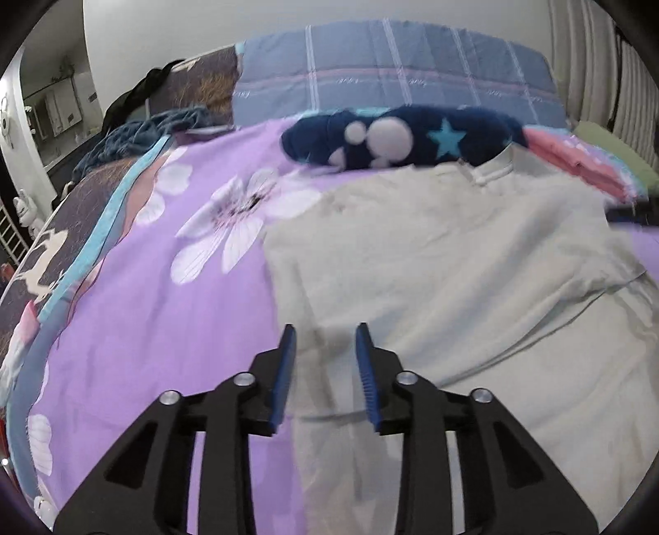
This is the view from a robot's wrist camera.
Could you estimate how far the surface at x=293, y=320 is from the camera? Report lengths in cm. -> 15.9 cm
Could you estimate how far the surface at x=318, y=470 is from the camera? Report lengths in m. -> 0.099 m
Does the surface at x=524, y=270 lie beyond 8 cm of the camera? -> yes
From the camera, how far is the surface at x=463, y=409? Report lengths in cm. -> 6.5 cm
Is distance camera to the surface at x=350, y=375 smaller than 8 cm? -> no
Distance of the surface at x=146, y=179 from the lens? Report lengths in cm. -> 38.9 cm
